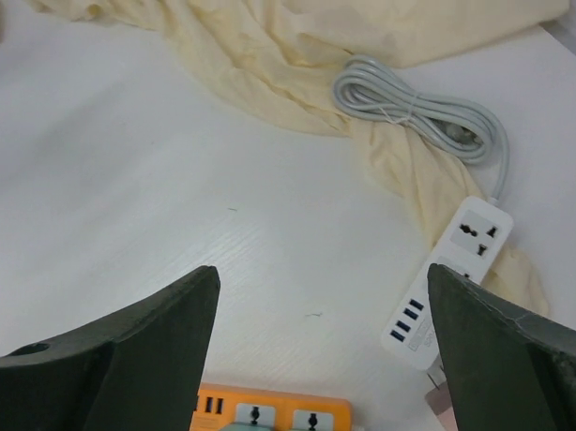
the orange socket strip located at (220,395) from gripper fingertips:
25.1 centimetres
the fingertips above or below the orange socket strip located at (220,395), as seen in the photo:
above
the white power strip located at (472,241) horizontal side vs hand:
right
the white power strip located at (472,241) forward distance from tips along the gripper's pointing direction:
13.3 centimetres
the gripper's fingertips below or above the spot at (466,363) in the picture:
above
